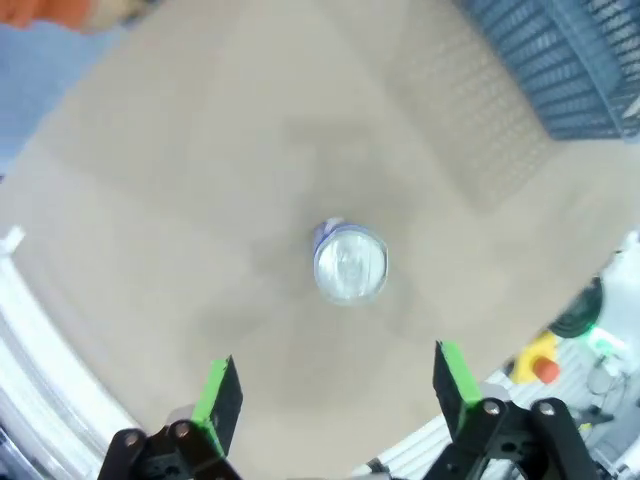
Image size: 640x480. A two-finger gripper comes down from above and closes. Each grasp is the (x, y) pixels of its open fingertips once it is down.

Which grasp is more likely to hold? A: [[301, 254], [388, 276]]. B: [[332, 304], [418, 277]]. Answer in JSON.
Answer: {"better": "A", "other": "slips"}

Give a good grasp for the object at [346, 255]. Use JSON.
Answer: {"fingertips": [[308, 286], [387, 236]]}

